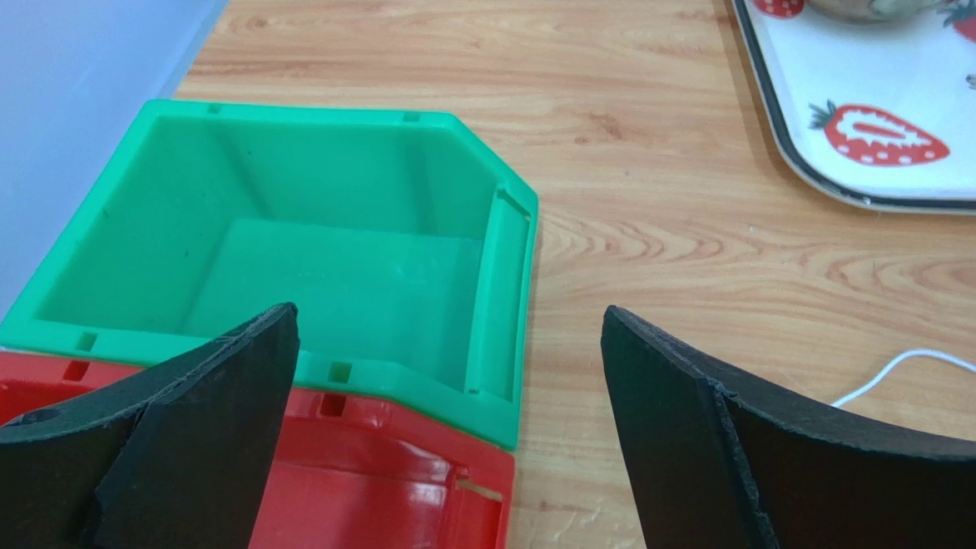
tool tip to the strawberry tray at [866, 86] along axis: 201mm
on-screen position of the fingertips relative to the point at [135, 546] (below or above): Above
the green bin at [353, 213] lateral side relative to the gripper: Left
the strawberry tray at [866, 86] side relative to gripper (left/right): Right
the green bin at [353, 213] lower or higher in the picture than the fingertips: Higher
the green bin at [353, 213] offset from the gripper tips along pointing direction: 113mm
